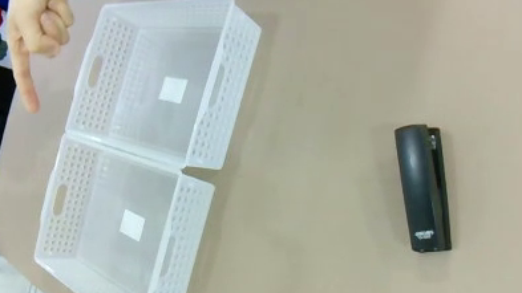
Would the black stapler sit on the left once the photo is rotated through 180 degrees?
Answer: Yes
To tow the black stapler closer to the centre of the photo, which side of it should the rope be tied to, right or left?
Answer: Left
